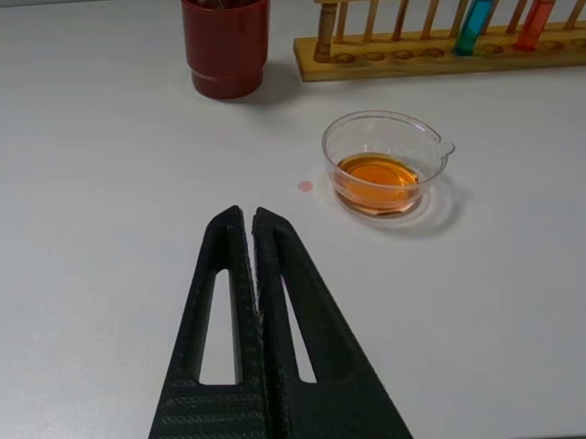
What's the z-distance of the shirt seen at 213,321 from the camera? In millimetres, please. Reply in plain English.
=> No shirt in view, so I can't say.
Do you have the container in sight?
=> yes
